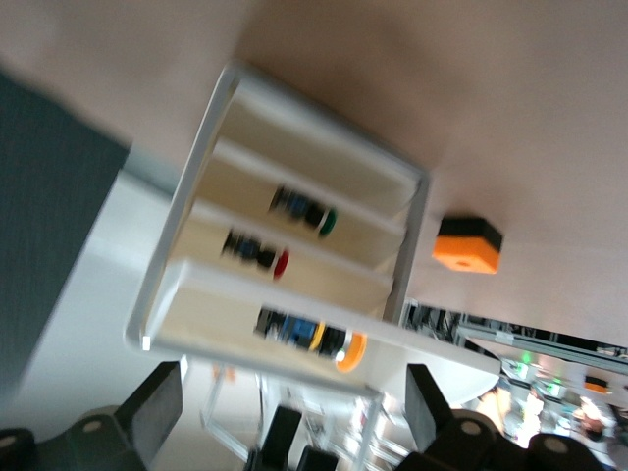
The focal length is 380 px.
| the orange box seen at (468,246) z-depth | 57.6cm |
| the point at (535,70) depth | 28.5cm |
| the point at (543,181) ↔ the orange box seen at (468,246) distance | 17.2cm |
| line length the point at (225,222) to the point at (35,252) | 252.2cm |
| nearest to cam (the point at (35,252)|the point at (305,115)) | the point at (305,115) |
